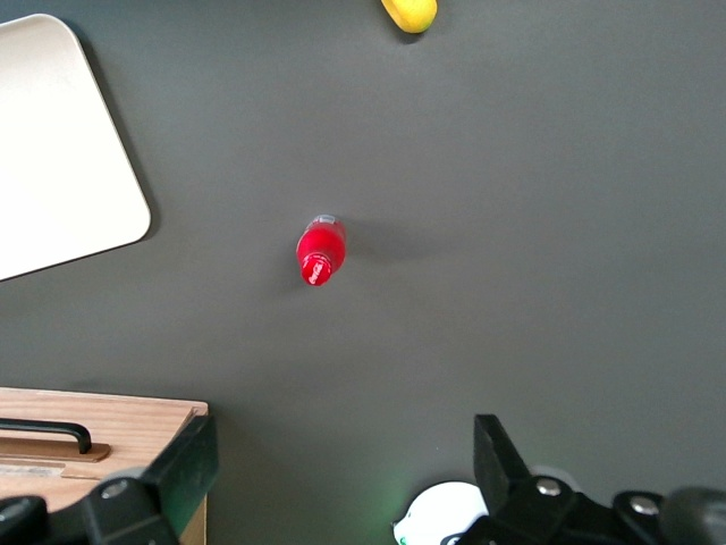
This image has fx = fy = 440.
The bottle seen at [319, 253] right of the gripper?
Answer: no
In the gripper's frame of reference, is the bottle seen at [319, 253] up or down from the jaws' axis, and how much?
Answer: 37 mm up
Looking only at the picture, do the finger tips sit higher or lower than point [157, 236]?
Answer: lower
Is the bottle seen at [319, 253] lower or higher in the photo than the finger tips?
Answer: higher
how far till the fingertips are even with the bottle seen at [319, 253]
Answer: 281 mm
